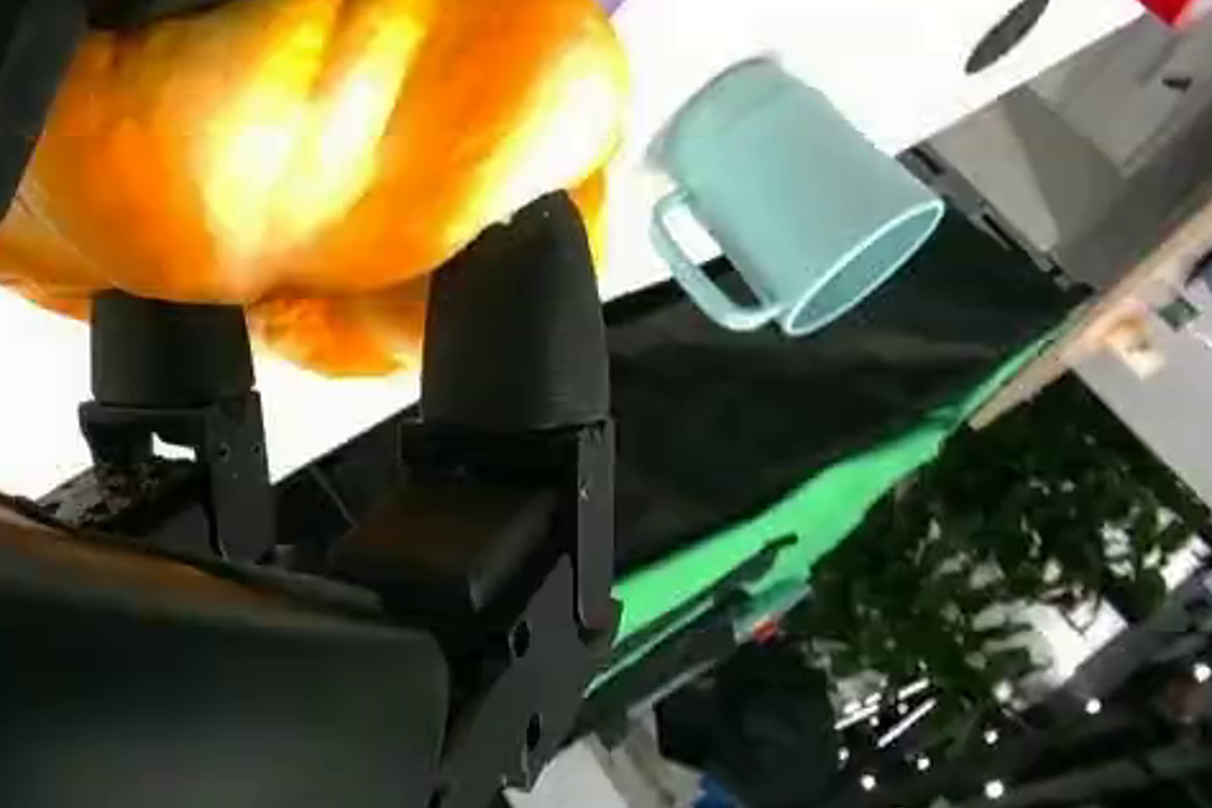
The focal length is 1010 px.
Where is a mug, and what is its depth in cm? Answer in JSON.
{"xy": [809, 208], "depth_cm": 38.0}
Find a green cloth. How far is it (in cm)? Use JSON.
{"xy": [650, 586], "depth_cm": 81.6}
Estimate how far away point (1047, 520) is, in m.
3.71
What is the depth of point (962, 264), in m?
0.91
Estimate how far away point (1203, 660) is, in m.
3.96
